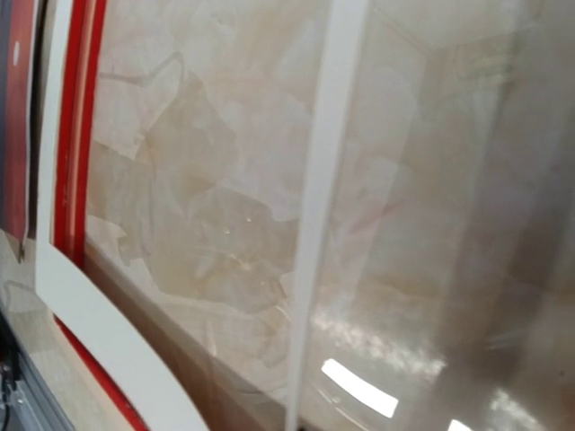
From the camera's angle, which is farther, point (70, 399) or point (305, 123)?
point (70, 399)

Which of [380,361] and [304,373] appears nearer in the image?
[380,361]

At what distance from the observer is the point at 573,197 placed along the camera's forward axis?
0.299ft

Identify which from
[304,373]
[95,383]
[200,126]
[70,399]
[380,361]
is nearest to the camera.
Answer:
[380,361]

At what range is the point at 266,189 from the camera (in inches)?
6.46

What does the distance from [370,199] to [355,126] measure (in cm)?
2.3

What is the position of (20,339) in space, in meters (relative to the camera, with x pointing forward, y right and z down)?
(0.504, -0.321, 0.152)

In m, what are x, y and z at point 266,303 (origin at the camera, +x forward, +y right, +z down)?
(0.167, -0.006, 0.032)

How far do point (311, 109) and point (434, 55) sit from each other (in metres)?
0.046

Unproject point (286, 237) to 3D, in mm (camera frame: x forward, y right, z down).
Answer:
(158, 1, 7)

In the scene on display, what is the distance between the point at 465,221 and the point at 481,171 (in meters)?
0.013

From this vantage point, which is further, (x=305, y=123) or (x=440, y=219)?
(x=305, y=123)

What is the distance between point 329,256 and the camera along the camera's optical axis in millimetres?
144

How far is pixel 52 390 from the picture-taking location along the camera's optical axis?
0.408m

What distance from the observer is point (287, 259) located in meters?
0.158

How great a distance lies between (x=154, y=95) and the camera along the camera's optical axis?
221 millimetres

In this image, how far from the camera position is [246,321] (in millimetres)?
176

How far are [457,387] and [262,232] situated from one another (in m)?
0.086

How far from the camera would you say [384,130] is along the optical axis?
0.127m

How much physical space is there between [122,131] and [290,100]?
0.135 meters

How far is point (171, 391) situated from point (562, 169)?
7.60 inches

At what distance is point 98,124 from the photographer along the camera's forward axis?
10.83 inches

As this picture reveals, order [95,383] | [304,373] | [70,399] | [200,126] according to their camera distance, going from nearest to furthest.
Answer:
1. [304,373]
2. [200,126]
3. [95,383]
4. [70,399]
